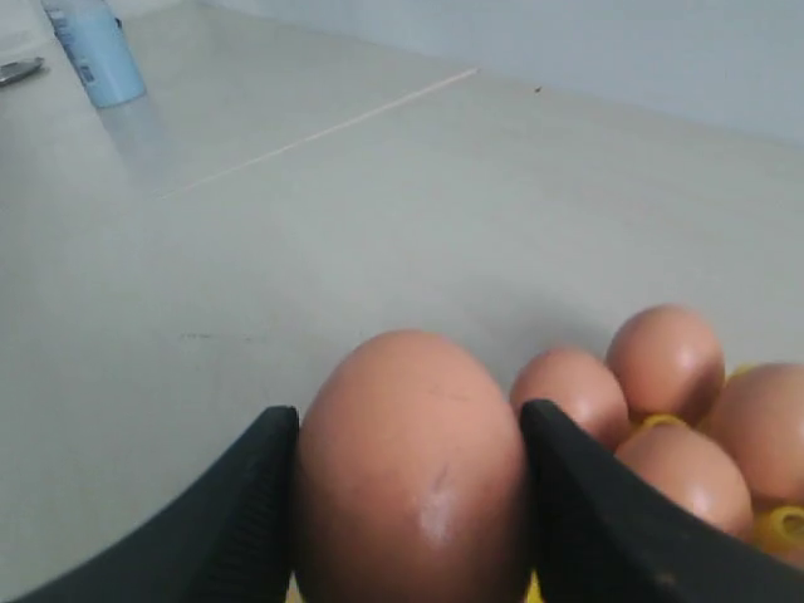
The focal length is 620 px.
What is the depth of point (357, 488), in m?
0.09
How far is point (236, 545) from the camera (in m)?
0.08
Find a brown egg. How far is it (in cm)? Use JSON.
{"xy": [411, 486], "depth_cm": 8.9}
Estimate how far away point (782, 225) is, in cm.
38.0
